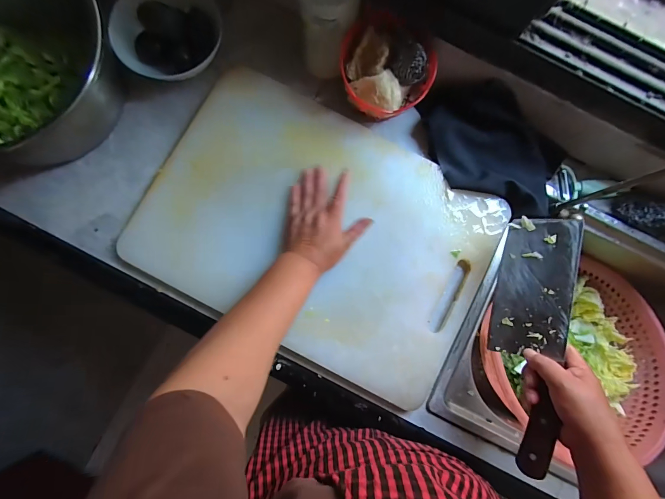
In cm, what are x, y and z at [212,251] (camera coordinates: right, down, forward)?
(-17.8, 0.3, 46.7)

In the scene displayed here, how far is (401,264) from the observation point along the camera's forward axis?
459 mm

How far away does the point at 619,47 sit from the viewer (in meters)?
0.410

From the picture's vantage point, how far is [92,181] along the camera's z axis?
47.9 cm

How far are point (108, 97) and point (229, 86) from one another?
16.6cm

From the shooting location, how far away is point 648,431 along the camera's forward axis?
496mm

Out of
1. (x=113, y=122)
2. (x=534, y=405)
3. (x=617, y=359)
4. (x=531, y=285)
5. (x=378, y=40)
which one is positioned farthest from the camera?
(x=617, y=359)

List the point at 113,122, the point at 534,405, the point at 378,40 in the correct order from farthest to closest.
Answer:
the point at 113,122 → the point at 378,40 → the point at 534,405

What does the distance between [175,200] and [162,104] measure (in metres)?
0.152

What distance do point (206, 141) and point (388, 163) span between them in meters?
0.278

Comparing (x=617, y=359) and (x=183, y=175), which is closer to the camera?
(x=183, y=175)

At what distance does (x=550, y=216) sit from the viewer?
454 millimetres

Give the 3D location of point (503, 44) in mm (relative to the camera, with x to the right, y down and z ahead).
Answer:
(217, -260, 395)

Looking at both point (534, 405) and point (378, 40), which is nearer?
point (534, 405)

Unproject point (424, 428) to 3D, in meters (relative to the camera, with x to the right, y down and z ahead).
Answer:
(0.136, 0.264, 0.448)

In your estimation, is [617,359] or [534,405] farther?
[617,359]

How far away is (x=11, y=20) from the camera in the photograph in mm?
444

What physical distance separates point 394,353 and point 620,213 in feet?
1.408

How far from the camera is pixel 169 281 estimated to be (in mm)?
458

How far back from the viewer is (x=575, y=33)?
16.26 inches

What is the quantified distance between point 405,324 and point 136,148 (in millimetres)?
489

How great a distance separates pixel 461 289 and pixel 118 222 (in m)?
0.530

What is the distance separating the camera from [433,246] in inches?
18.50
